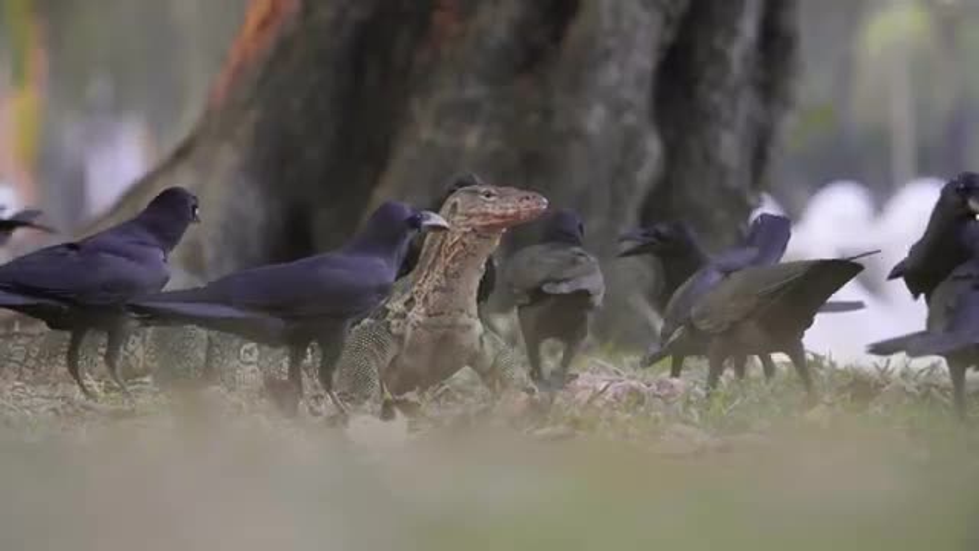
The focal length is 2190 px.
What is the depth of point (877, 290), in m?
3.269
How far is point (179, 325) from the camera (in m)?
3.030
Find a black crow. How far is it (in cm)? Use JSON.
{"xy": [303, 293], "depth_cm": 305.5}
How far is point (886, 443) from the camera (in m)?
2.970
